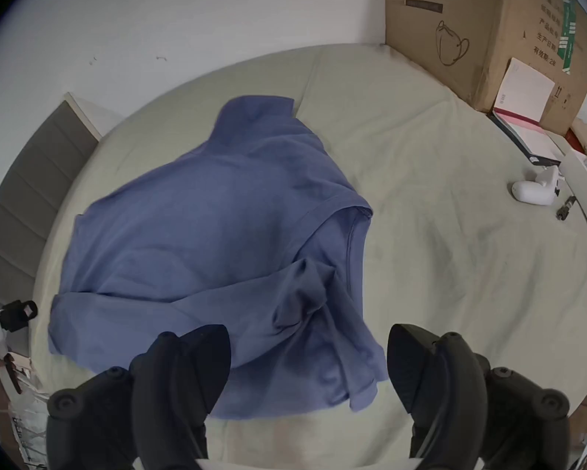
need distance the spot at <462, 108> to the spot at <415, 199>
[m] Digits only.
0.308

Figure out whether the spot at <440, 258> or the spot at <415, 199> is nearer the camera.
spot at <440, 258>

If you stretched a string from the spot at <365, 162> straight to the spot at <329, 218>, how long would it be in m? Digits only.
0.103

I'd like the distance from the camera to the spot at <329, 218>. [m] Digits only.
0.202

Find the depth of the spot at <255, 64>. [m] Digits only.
0.567

